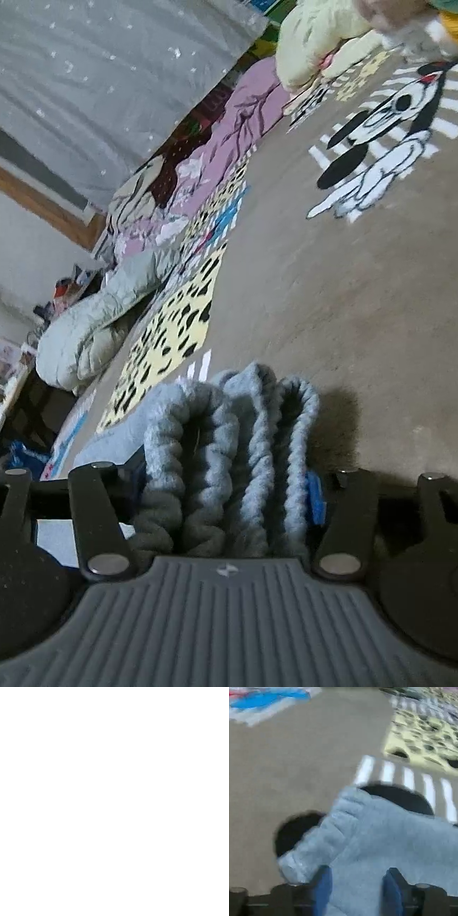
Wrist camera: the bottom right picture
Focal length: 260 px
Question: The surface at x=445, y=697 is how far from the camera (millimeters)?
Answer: 847

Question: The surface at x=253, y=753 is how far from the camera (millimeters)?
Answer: 278

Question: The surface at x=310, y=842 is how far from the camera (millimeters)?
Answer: 161

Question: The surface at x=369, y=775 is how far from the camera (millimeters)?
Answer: 283

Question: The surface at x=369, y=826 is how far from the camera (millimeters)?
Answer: 170

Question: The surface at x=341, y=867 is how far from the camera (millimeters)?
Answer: 156

